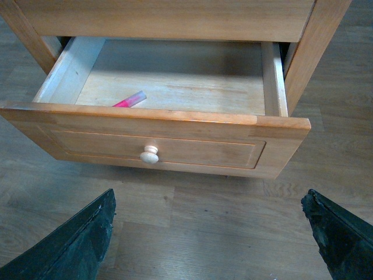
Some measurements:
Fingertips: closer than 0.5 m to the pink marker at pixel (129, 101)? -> yes
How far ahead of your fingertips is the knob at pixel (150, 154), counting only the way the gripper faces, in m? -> 0.173 m
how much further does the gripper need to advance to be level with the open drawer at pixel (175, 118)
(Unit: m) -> 0.153 m
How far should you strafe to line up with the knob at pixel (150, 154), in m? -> 0.055 m left
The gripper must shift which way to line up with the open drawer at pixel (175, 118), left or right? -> left
